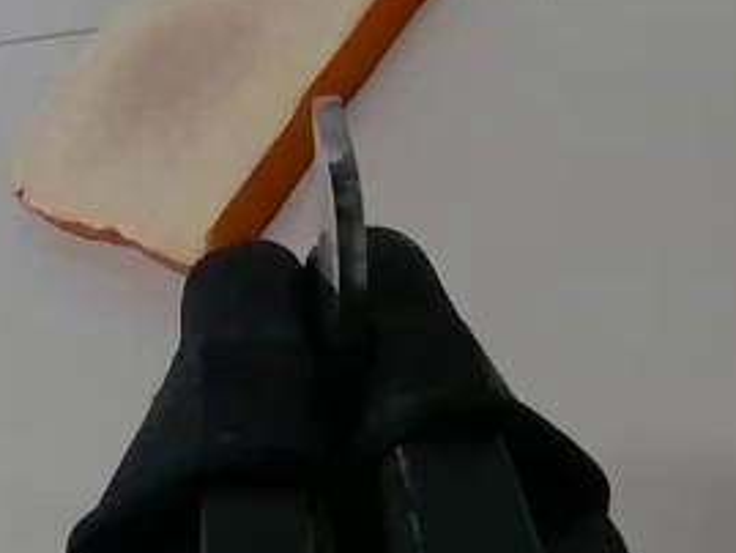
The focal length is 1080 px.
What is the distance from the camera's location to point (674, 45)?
21.6 centimetres

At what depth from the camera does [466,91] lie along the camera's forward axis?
243 mm

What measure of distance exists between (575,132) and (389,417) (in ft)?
0.513

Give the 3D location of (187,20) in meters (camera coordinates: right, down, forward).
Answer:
(-0.054, -0.077, 0.318)

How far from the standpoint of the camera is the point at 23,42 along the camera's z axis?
42.6cm

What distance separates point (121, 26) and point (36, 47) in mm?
84

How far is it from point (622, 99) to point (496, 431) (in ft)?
0.513

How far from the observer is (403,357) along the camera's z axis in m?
0.074

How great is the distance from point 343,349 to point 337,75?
7.61 inches

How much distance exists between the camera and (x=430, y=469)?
6.6cm

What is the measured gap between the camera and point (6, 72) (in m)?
0.414

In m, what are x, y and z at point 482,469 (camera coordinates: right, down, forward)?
(0.007, 0.011, 0.067)

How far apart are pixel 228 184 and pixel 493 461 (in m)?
0.192

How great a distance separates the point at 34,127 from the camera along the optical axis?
1.101 feet

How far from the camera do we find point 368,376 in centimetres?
7.4

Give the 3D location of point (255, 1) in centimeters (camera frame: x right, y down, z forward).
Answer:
(-3.1, -7.7, 29.9)

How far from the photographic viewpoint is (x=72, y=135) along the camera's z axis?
0.317m
